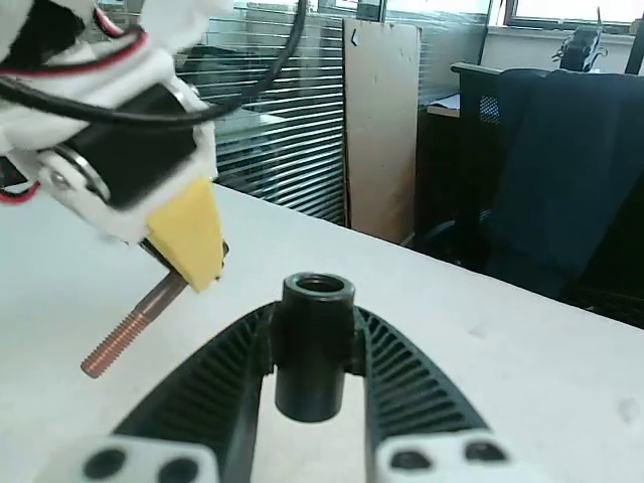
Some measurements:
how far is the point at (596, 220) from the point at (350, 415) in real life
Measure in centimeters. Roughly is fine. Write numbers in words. Forty-six centimetres.
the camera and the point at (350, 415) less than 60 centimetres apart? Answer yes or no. Yes.
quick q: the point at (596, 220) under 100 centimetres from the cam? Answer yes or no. Yes.
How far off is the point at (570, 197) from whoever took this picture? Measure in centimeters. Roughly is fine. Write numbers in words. Fifty-eight centimetres.
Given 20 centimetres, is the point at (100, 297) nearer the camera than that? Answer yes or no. No.
